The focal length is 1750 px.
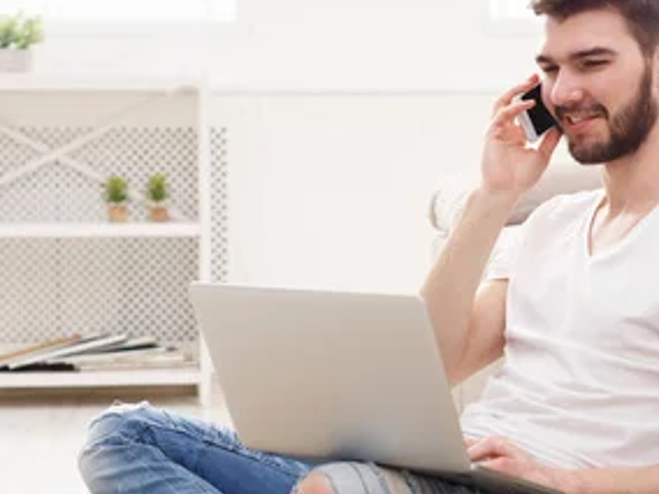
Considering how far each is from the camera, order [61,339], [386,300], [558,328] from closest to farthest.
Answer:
[386,300] → [558,328] → [61,339]

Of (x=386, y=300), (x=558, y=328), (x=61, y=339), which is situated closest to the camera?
(x=386, y=300)

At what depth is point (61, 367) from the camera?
476 cm

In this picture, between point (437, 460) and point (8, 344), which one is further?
point (8, 344)

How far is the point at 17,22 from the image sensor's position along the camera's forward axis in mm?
4737

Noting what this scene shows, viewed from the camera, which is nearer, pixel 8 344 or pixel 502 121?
pixel 502 121

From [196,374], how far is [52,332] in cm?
55

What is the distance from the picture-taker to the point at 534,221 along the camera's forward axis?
2190mm

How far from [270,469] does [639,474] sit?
554 mm

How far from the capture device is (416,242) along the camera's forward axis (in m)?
5.08

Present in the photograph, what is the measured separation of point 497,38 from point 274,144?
0.72 m

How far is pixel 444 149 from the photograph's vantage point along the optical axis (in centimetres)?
503

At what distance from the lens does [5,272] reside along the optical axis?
4.99 meters

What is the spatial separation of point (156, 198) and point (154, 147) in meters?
0.25

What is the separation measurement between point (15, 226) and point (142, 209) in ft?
1.48

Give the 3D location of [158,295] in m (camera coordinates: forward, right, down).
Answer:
(5.00, -0.48, 0.14)

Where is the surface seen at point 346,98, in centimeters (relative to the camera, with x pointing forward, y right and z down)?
(501, 5, -42)

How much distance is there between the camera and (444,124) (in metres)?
5.02

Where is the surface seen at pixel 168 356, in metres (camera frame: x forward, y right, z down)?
(4.72, -0.43, 0.29)

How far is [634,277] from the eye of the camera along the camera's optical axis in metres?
1.99

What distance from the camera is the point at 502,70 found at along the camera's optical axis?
16.6ft

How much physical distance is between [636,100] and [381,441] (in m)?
0.50

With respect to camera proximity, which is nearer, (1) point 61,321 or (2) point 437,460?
(2) point 437,460
